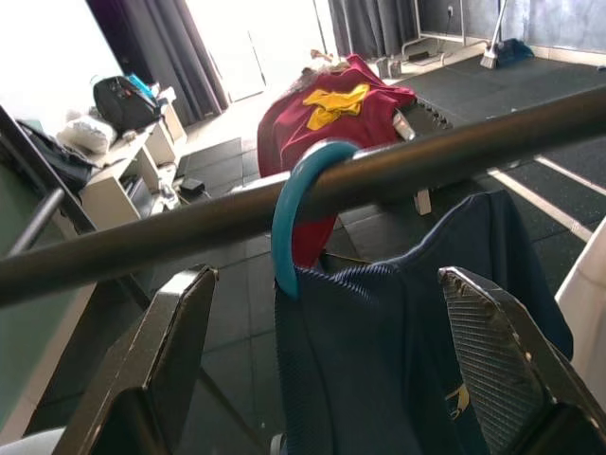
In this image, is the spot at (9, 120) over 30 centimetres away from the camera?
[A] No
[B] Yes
B
